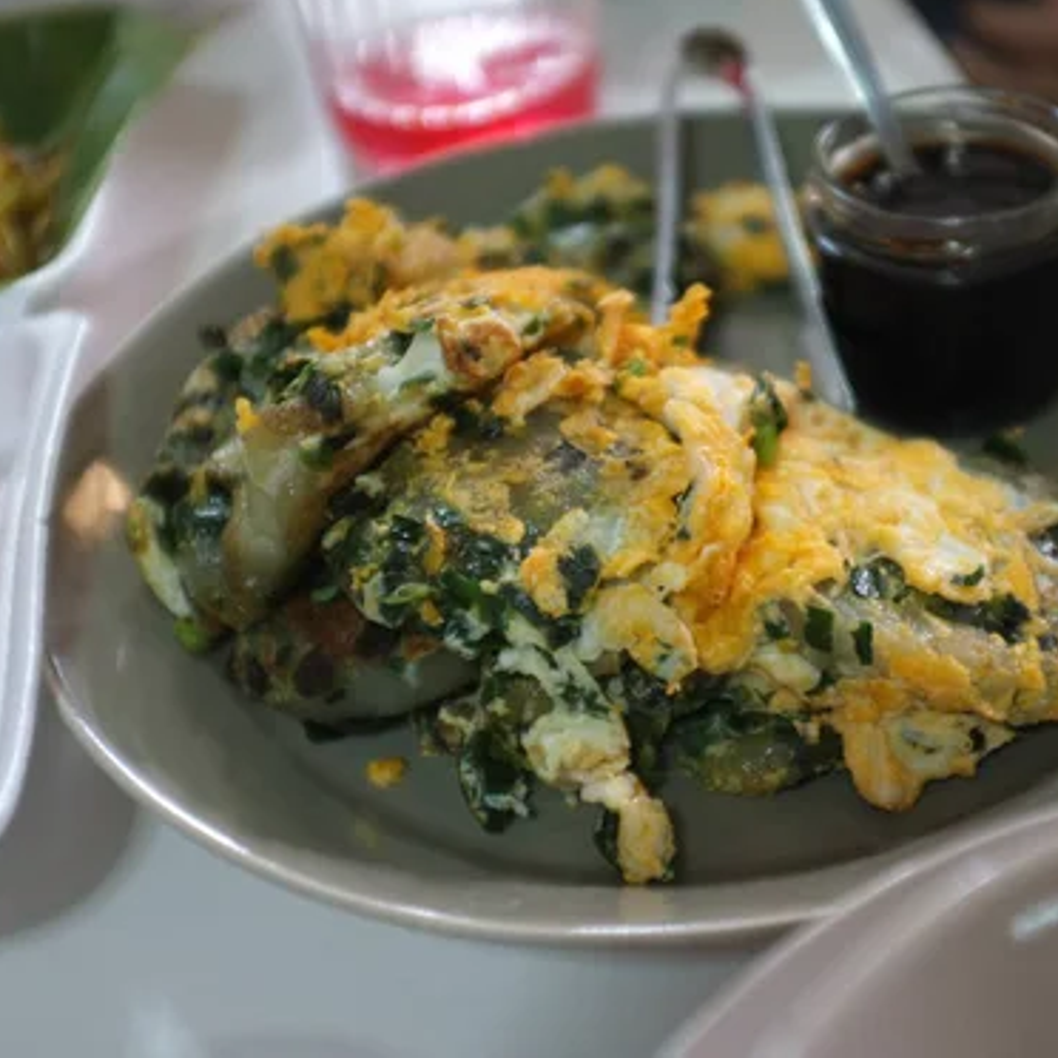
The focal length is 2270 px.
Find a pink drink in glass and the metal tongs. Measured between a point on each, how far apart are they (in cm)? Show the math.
Pink drink in glass: at (459, 83), depth ≈ 58.3 cm
Metal tongs: at (777, 180), depth ≈ 52.0 cm
Gap across the image ≈ 8.7 cm
Depth gap = 58.3 - 52.0 = 6.3 cm
Distance = √(gap across the image² + depth gap²) = √(8.7² + 6.3²) = 10.7 cm
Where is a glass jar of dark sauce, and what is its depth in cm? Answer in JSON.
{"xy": [957, 260], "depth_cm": 45.4}
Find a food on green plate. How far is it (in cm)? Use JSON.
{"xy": [615, 538], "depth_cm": 38.7}
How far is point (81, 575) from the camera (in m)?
0.427
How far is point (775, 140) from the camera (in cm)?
53.1
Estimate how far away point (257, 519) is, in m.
0.397
